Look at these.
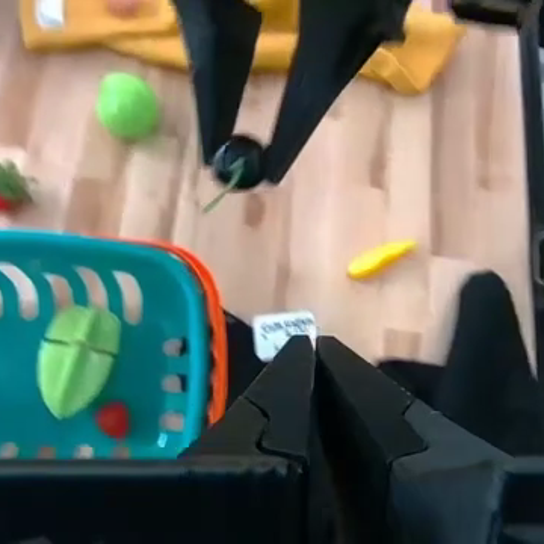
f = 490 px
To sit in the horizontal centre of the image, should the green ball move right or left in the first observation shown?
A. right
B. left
A. right
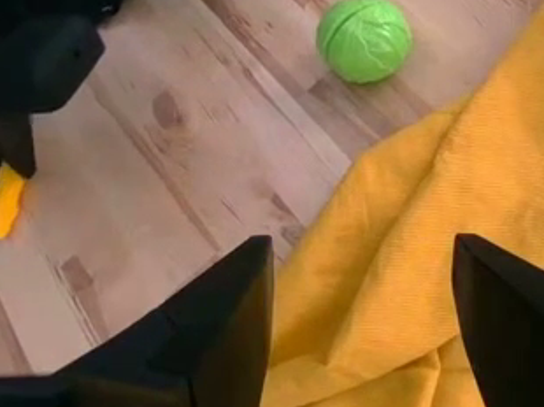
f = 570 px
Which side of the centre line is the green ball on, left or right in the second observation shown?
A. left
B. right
B. right
